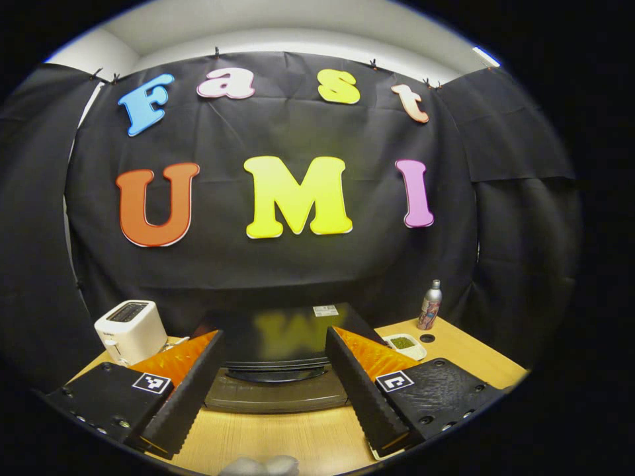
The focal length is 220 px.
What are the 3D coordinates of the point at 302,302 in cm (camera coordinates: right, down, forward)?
(-4.2, 23.1, 63.9)

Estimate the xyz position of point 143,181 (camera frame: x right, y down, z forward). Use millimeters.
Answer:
(-558, -221, 494)

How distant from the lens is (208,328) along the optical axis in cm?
30.6

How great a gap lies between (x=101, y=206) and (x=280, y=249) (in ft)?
2.159

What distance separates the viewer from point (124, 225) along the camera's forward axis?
466mm

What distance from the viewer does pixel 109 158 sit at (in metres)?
0.429

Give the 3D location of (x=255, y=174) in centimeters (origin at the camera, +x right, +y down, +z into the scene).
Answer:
(-18.6, -22.6, 61.2)

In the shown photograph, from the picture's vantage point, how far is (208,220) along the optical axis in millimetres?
569

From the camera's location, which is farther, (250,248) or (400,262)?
(400,262)

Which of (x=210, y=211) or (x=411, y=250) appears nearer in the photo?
(x=210, y=211)

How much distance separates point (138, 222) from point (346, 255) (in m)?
0.691

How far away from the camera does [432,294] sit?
0.551 meters

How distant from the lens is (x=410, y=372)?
0.070 m

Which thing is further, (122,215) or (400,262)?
(400,262)

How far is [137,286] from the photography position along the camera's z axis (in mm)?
479

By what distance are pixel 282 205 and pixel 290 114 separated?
1.254ft

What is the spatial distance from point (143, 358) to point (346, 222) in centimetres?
73.5

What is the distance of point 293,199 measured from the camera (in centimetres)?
64.5

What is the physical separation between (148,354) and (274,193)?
2.081ft

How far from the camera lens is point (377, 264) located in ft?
2.345

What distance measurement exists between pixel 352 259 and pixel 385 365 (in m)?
0.604
